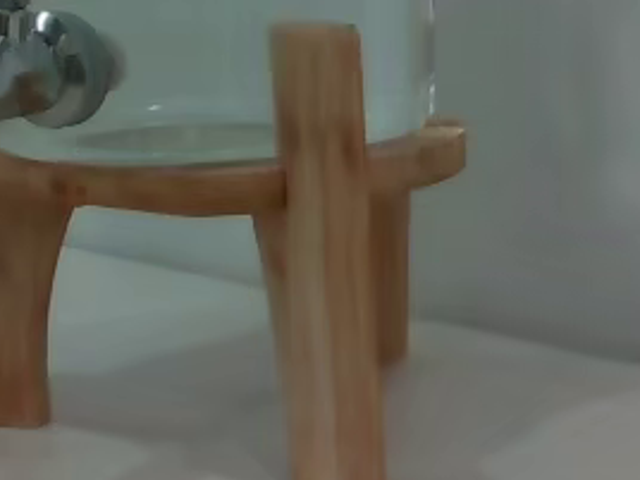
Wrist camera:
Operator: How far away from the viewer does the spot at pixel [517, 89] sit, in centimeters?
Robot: About 60.3 centimeters.
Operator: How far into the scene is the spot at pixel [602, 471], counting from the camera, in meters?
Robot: About 0.481 meters.
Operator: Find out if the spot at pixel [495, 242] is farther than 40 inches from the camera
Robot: No.
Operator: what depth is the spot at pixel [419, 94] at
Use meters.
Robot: About 0.470 meters.
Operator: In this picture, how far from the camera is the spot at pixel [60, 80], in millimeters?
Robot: About 418 millimeters.
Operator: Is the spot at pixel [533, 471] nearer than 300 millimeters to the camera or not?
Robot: No.
